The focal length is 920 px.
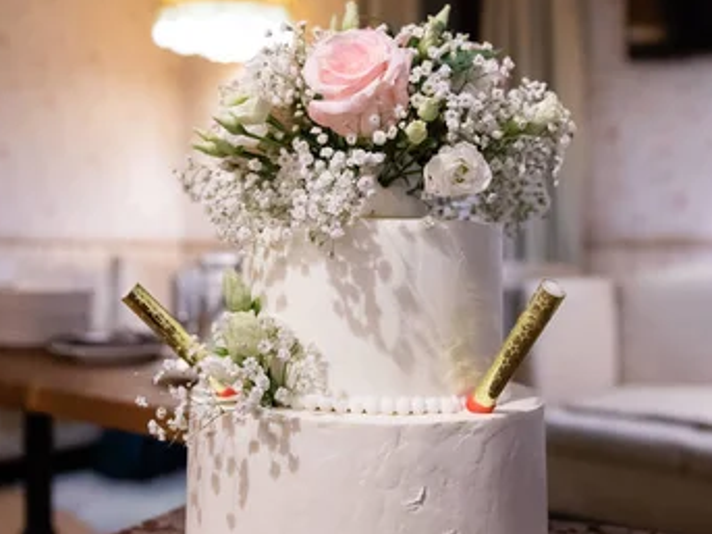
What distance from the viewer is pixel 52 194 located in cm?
506

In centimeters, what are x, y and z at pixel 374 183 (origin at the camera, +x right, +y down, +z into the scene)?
(2, -9, 102)

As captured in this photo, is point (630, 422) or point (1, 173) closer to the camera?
point (630, 422)

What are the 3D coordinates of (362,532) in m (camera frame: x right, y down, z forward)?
(0.01, 0.27, 0.93)

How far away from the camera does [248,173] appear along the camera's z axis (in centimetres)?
105

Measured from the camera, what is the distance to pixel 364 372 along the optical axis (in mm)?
993

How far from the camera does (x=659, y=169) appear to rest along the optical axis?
3839mm

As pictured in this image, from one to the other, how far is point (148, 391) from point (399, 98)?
3.25 ft

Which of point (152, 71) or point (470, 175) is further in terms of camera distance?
point (152, 71)

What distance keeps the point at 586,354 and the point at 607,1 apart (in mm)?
1600

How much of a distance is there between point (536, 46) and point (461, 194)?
126 inches

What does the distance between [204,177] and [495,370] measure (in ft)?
1.33

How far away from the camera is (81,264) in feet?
17.1

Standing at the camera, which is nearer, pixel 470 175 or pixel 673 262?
pixel 470 175

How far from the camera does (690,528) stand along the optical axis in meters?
2.77

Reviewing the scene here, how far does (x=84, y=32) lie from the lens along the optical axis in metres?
5.22

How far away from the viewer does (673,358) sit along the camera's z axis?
3.41 m

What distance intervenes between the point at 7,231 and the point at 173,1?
6.20 feet

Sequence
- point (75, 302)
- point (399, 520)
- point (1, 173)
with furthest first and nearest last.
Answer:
point (1, 173)
point (75, 302)
point (399, 520)

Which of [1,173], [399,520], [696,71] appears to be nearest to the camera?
[399,520]

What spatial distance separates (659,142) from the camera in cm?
384

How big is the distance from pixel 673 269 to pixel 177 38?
7.11 feet

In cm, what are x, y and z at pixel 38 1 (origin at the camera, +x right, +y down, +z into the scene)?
(-170, -142, 497)
